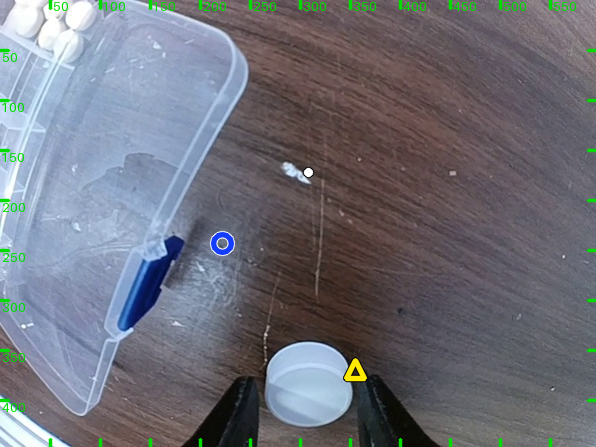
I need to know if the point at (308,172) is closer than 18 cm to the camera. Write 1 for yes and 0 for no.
1
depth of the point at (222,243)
9.3 cm
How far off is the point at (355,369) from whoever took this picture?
10.1 cm
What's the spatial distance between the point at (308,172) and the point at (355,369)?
6.9 cm
